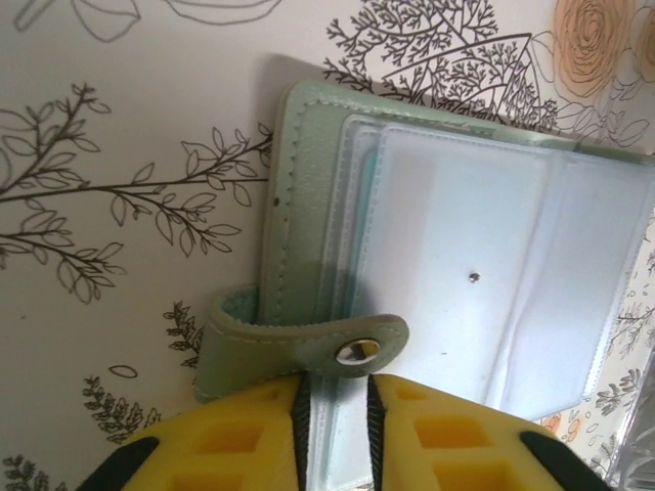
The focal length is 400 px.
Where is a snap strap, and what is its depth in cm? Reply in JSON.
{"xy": [358, 350], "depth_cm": 8.6}
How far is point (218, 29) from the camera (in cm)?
6.8
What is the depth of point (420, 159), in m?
0.091
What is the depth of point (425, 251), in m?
0.098
